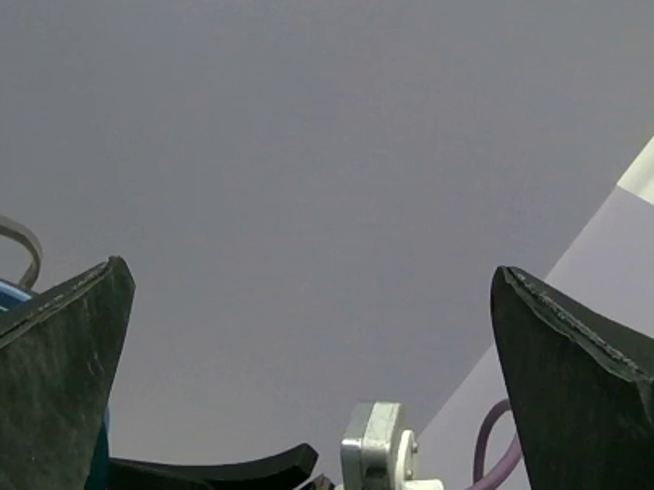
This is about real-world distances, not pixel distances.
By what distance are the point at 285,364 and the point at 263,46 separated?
1.663 feet

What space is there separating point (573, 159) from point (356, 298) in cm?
45.4

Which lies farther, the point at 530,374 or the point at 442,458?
the point at 442,458

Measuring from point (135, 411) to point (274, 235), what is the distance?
0.335 m

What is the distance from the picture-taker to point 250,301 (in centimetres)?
94.1

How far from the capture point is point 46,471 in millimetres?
111

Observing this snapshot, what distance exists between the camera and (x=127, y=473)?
0.353 meters

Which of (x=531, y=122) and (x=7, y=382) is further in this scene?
(x=531, y=122)

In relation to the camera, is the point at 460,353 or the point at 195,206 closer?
the point at 195,206

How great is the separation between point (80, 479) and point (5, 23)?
655mm

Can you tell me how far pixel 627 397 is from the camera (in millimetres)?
81

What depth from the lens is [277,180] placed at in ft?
2.834

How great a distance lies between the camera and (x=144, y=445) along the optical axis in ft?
3.237

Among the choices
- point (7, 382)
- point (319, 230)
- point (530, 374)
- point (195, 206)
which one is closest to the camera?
point (7, 382)

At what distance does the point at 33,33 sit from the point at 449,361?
0.879 metres

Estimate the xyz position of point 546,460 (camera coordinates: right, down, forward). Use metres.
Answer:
(0.039, 0.038, 0.114)

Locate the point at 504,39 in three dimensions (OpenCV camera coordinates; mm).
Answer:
(262, -304, 913)

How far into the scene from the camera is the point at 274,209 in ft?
2.903

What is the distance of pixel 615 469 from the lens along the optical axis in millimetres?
85

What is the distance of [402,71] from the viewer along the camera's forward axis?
868 millimetres

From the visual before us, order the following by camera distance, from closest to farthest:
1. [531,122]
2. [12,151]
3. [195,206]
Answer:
[12,151]
[195,206]
[531,122]

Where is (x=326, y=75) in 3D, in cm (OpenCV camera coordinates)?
(-0.1, -22.4, 82.1)

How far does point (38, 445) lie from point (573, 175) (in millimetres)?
1125
